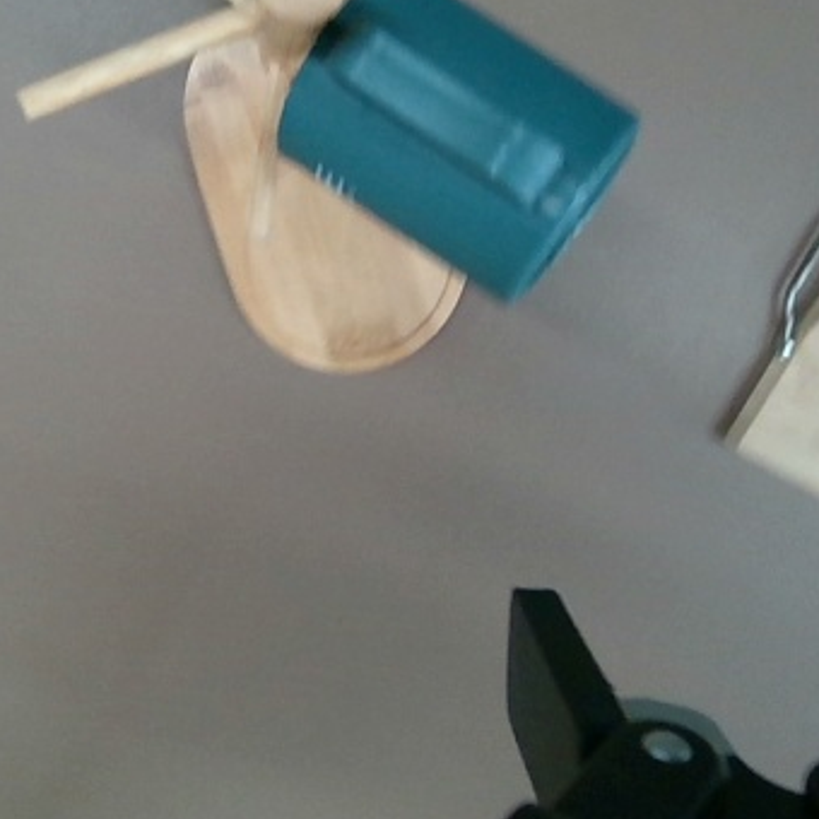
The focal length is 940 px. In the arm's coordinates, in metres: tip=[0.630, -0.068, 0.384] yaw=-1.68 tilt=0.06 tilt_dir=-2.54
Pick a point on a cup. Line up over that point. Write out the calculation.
Cup: pixel (458, 133)
Where the gripper would land: (247, 309)
Gap right in the picture: about 0.063 m
Gap up in the picture: about 0.091 m
Picture right, in the arm's axes = (cos(yaw), sin(yaw)) = (cos(-1.68), sin(-1.68)) = (-0.109, -0.994)
Picture up, in the arm's axes = (-sin(yaw), cos(yaw)) = (0.994, -0.109)
Move = gap right * picture right + gap up * picture up = 0.063 * (-0.109, -0.994) + 0.091 * (0.994, -0.109) = (0.084, -0.073) m
Goal = tip + move = (0.630, -0.068) + (0.084, -0.073) = (0.714, -0.141) m
Distance to move = sqrt(0.084^2 + (-0.073)^2) = 0.111 m
Lined up already (within 0.02 m)? 0.111 >= 0.02, so no
